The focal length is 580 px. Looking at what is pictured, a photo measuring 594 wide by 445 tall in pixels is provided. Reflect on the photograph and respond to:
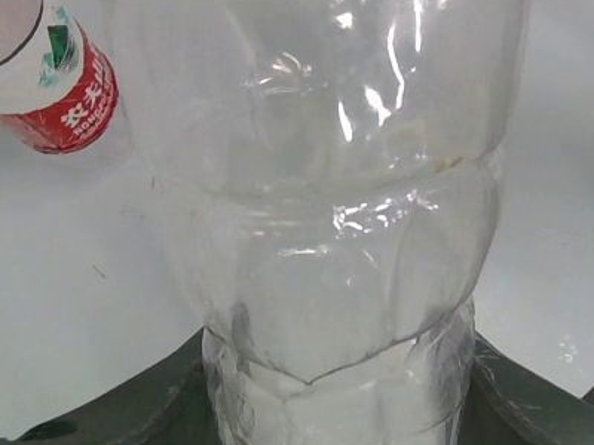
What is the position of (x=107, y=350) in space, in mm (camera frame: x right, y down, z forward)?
(-108, 74, 339)

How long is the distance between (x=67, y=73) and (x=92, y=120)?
4.0cm

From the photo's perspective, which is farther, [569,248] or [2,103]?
[569,248]

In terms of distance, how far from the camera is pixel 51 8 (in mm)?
263

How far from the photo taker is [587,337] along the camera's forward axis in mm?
316

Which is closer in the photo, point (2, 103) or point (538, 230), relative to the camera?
point (2, 103)

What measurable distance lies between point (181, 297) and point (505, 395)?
276 millimetres

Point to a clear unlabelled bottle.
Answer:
(337, 266)

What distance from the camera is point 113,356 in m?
0.338

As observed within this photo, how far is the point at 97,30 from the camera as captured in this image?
0.395m

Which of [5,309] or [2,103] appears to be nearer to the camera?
[2,103]

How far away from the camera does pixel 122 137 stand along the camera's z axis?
36.3cm

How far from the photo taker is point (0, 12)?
0.780ft

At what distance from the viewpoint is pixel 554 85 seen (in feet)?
1.172

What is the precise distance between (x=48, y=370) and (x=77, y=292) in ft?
0.152

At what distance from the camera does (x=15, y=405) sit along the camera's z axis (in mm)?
336

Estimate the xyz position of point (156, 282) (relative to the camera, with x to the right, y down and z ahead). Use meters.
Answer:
(-0.082, 0.036, 0.348)

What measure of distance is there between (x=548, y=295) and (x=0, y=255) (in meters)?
0.325
